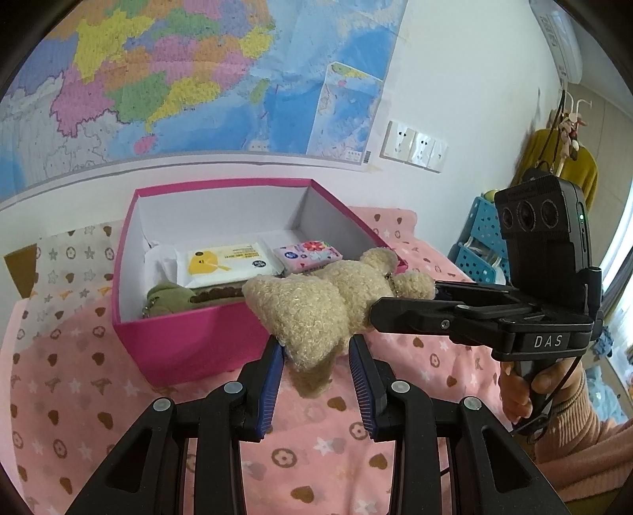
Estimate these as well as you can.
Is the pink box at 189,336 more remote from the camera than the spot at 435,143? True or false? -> false
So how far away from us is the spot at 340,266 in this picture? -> 14.0 cm
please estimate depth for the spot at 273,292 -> 11.8 cm
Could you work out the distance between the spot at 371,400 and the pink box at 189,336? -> 14.2 cm
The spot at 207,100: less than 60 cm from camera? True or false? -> true
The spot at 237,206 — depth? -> 35.6 cm
